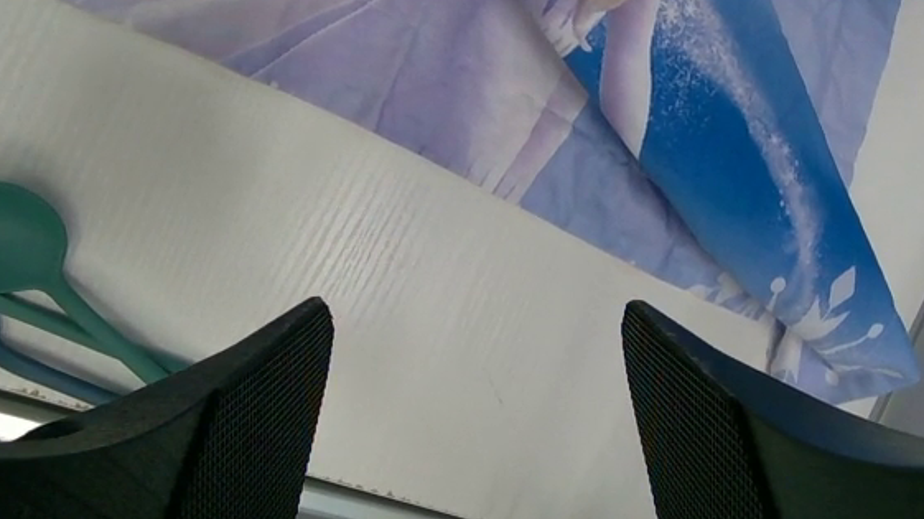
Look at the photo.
the teal spoon near (12, 239) L/R of the gripper ... Left
the teal spoon near (12, 239) forward distance from tips along the tool axis ... 2.4 in
